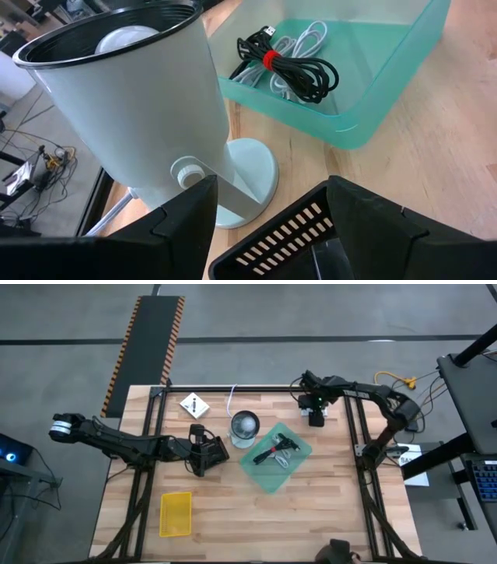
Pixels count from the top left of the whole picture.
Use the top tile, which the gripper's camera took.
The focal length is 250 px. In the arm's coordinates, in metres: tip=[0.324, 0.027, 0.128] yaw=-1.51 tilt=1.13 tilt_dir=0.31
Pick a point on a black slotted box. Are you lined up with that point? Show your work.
Black slotted box: at (283, 229)
Where the gripper would land if lowered straight down: (329, 250)
Offset right in the picture ≈ -0.025 m
Offset up in the picture ≈ 0.014 m
Picture right, in the arm's axes = (cos(yaw), sin(yaw)) = (cos(-1.51), sin(-1.51)) = (0.061, -0.998)
Picture up, in the arm's axes = (-sin(yaw), cos(yaw)) = (0.998, 0.061)
Move = offset right · picture right + offset up · picture up = -0.025 · (0.061, -0.998) + 0.014 · (0.998, 0.061) = (0.012, 0.026) m
Target = tip + move = (0.324, 0.027) + (0.012, 0.026) = (0.336, 0.053) m
Distance to move = √(0.012² + 0.026²) = 0.029 m
Lined up (within 0.02 m)? 0.029 ≥ 0.02, so no
